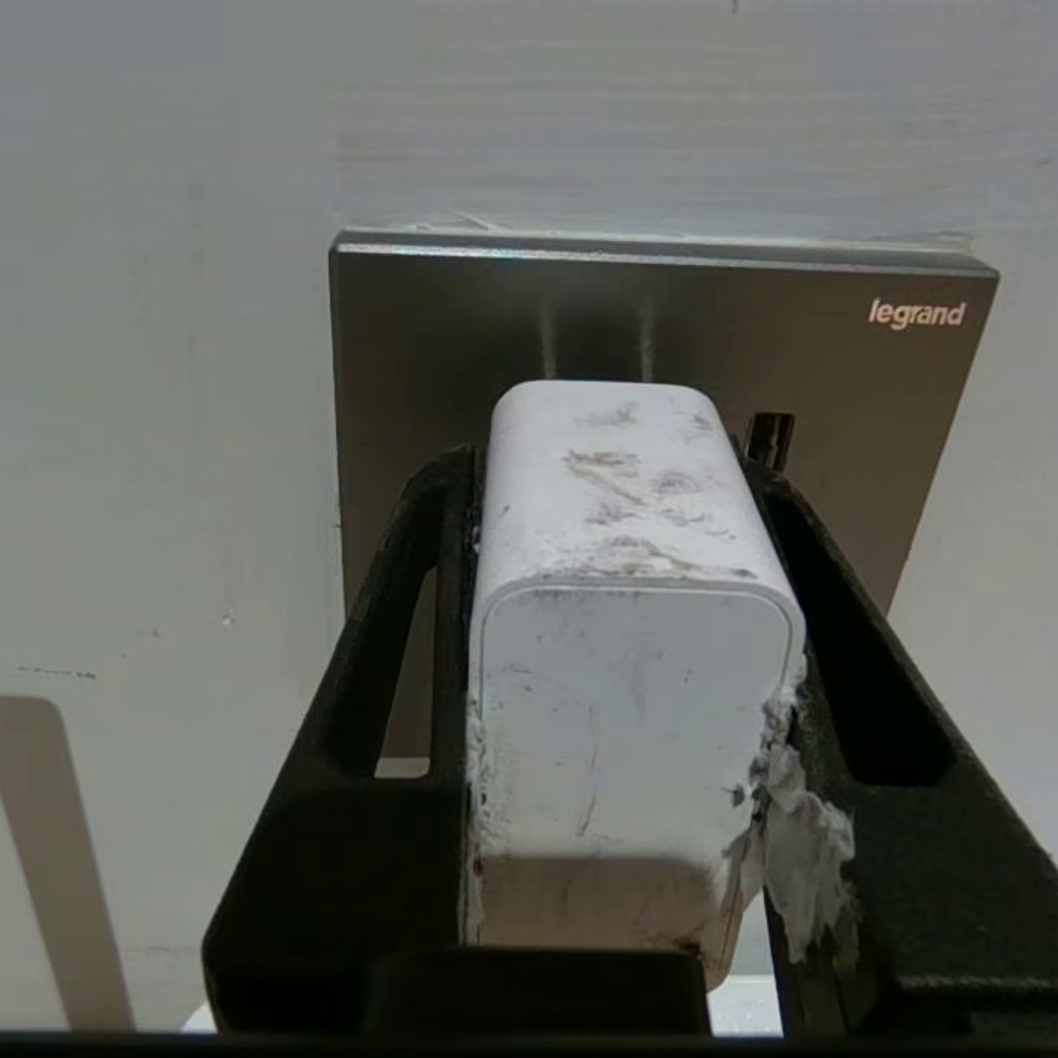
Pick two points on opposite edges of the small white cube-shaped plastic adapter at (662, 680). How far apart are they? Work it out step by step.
Actual span ≈ 3.1 cm
Opposite edges: (470, 664), (791, 692)
Span in pixels = √((791 - 470)² + (692 - 664)²) = 322 px
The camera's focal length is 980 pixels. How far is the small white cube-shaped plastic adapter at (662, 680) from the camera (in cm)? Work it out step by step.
Distance from the camera = focal length × actual span / span in pixels = 980 × 3.1 / 322 = 9.4 cm
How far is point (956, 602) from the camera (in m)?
0.175
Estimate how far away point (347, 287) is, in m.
0.128
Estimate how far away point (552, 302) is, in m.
0.131
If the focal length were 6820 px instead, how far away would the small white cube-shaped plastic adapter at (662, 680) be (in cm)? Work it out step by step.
Distance from the camera = focal length × actual span / span in pixels = 6820 × 3.1 / 322 = 65.7 cm
